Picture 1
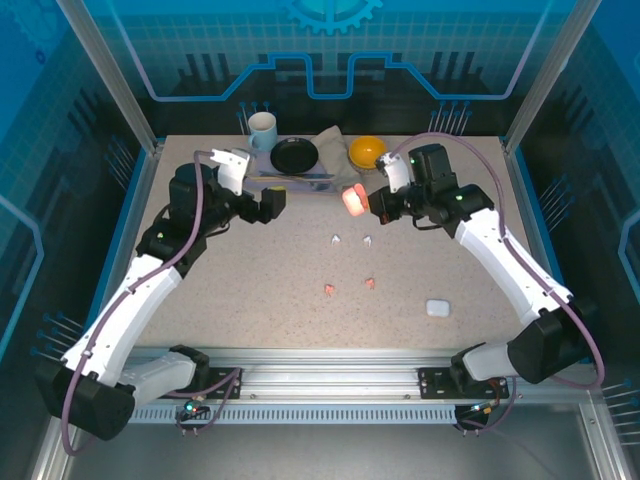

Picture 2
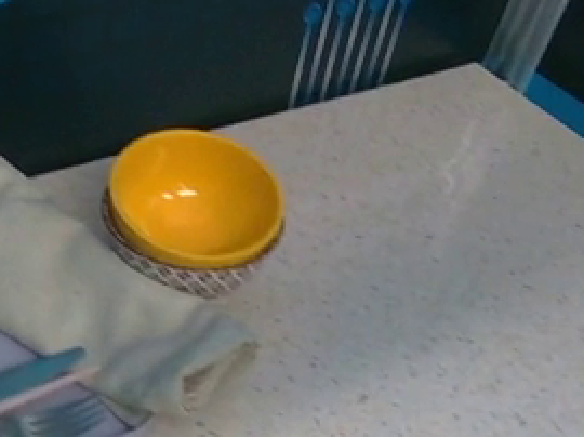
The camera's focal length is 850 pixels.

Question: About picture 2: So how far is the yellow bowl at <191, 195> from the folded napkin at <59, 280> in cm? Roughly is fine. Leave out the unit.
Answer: 11

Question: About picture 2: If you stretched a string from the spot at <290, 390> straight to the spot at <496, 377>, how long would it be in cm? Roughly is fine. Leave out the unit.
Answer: 14

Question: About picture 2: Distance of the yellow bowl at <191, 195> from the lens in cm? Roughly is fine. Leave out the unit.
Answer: 58

